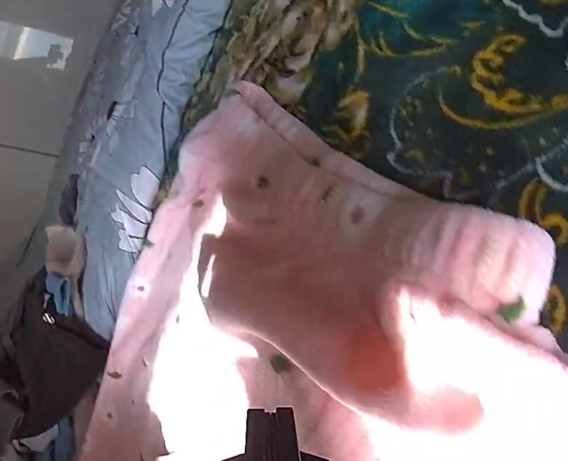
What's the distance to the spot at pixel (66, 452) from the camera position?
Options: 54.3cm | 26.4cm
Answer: 54.3cm
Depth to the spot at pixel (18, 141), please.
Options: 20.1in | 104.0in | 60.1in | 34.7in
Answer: 60.1in
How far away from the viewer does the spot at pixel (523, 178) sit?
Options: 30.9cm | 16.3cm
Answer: 16.3cm
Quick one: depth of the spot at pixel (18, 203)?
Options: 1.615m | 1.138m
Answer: 1.615m
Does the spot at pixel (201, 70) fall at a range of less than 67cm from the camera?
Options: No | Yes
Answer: Yes
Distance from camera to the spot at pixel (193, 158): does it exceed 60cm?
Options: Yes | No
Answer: No
